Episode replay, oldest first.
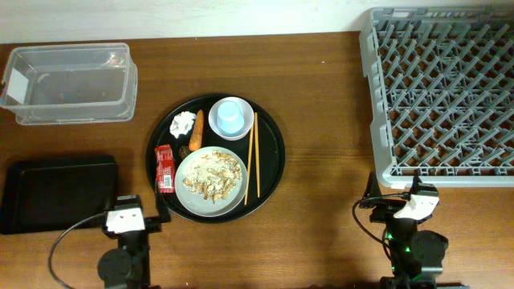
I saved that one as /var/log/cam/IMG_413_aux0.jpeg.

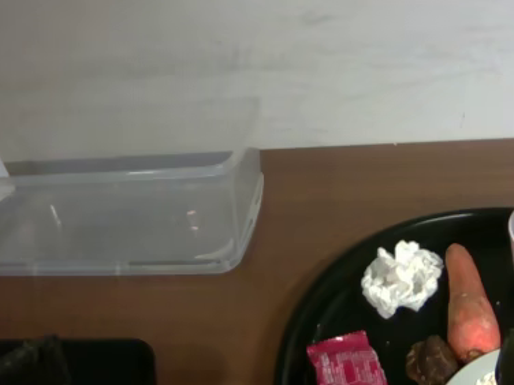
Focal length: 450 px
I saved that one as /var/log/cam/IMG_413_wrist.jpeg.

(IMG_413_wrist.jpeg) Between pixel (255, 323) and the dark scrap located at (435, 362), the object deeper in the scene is pixel (255, 323).
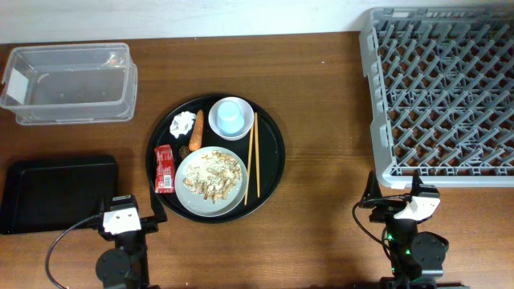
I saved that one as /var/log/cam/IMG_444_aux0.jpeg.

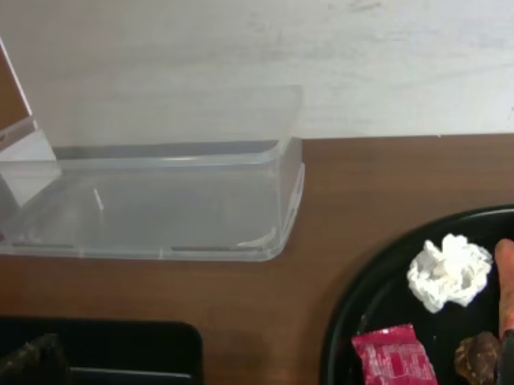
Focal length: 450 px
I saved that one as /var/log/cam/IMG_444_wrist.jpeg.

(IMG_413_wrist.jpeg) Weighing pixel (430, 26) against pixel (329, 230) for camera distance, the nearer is pixel (329, 230).
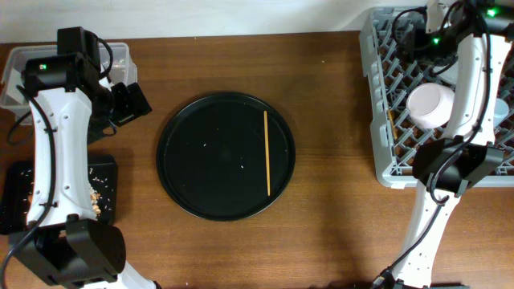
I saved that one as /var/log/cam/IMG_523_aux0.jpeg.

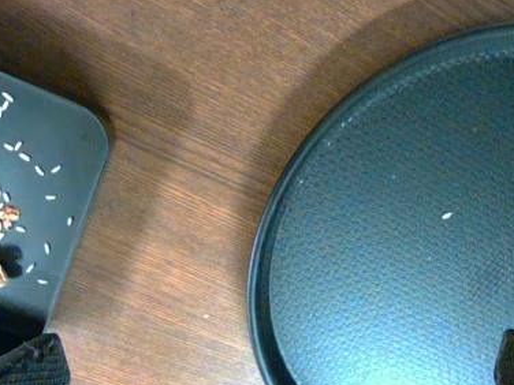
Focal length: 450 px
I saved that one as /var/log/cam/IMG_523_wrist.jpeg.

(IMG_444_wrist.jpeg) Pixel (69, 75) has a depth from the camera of 26 inches.
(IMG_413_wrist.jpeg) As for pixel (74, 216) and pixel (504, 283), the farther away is pixel (74, 216).
